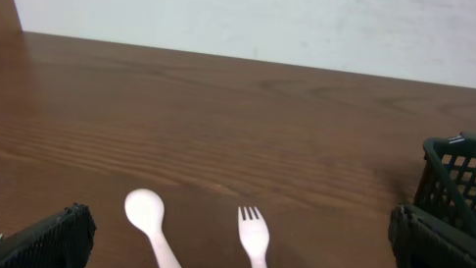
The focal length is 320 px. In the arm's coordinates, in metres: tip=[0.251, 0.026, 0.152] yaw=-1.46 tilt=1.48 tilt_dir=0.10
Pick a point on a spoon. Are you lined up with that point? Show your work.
Spoon: at (153, 227)
Spot straight below the gripper: below the image
Error right in the image ≈ -0.061 m
Error up in the image ≈ 0.119 m
Image right, in the arm's axes = (cos(yaw), sin(yaw)) = (cos(-1.46), sin(-1.46)) = (0.111, -0.994)
Image up, in the arm's axes = (-sin(yaw), cos(yaw)) = (0.994, 0.111)
Move = error right × image right + error up × image up = -0.061 × (0.111, -0.994) + 0.119 × (0.994, 0.111) = (0.112, 0.074) m
Target = tip + move = (0.251, 0.026) + (0.112, 0.074) = (0.363, 0.100) m
Length of the move = √(0.112² + 0.074²) = 0.134 m
Lined up (within 0.02 m)? 0.134 ≥ 0.02, so no
